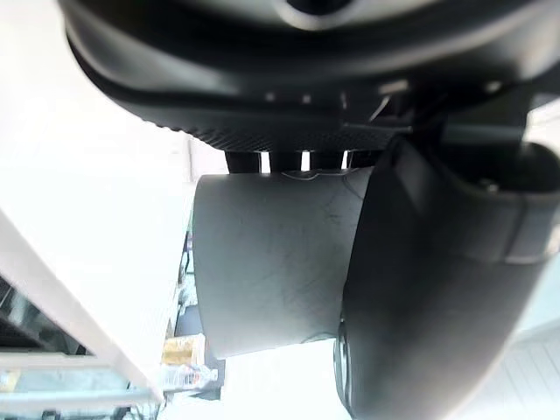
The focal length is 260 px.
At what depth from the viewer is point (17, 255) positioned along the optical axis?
0.195 meters

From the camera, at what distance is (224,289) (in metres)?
0.083

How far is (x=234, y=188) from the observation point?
0.096 m

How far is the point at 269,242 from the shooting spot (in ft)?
0.283

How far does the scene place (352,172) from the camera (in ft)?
0.334

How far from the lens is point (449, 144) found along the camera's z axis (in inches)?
1.75

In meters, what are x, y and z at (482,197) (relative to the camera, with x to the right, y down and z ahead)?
(0.029, -0.004, 0.040)

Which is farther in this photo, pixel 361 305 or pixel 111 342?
pixel 111 342

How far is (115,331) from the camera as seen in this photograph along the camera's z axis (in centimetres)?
38.7

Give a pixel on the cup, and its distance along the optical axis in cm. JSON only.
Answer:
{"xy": [272, 263], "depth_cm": 8.4}

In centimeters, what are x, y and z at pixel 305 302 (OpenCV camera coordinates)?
(0.4, 2.5, 8.4)

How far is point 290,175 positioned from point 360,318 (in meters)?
0.058

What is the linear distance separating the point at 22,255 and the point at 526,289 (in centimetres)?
28.9

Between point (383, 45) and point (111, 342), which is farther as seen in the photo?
point (111, 342)

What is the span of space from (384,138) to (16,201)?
239 millimetres

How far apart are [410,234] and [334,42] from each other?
0.117 feet

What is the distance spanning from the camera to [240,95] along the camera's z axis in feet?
0.160

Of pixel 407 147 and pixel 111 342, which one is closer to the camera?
pixel 407 147
